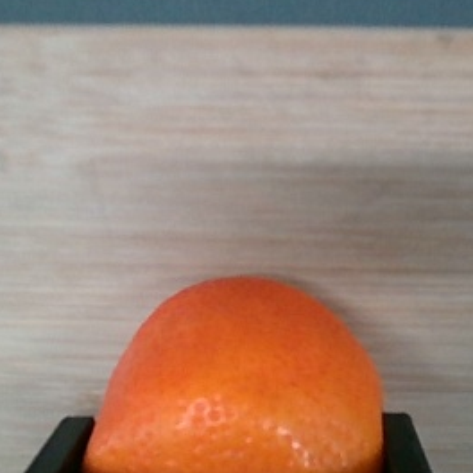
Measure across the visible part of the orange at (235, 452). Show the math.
Real size ~ 5.7 cm
Endpoints: (92, 435), (380, 471)
Size in pixels = sqrt((380 - 92)**2 + (471 - 435)**2) = 290 px
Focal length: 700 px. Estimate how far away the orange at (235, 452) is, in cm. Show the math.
Depth = focal length * real size / size in pixels = 700 * 5.7 / 290 = 13.8 cm
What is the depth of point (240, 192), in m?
0.170
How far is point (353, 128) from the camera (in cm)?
16.5
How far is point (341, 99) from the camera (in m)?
0.163
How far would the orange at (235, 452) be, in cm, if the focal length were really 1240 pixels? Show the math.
Depth = focal length * real size / size in pixels = 1240 * 5.7 / 290 = 24.4 cm
